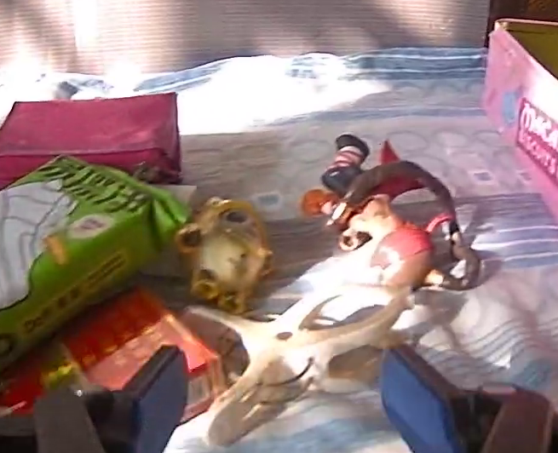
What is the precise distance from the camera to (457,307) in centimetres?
27.3

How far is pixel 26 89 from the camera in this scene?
0.451m

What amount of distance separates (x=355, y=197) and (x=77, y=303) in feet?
0.432

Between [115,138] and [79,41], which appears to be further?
[79,41]

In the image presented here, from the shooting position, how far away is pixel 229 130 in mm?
425

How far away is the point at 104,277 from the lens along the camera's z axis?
0.758ft

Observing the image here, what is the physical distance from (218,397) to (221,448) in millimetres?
21

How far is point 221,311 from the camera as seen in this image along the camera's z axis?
0.788 feet

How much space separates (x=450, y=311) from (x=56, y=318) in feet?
0.539

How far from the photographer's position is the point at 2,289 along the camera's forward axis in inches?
8.11

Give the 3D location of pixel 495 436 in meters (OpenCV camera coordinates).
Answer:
(0.031, 0.030, 0.083)

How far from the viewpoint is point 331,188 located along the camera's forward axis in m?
0.291

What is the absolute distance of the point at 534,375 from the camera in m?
0.228

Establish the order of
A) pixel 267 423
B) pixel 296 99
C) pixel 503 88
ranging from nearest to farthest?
pixel 267 423 → pixel 503 88 → pixel 296 99

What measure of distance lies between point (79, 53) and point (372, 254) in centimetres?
32.0

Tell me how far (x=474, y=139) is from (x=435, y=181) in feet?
0.477

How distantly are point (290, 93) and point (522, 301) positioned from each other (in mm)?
263

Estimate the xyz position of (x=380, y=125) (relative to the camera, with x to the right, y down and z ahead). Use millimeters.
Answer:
(71, -71, 438)

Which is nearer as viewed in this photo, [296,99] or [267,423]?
[267,423]

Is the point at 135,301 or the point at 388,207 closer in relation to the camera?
the point at 135,301

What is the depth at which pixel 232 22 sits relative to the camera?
48.7 centimetres

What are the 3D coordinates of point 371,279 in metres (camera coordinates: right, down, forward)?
(0.042, 0.024, 0.289)

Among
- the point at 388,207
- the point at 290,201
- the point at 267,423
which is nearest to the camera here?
the point at 267,423
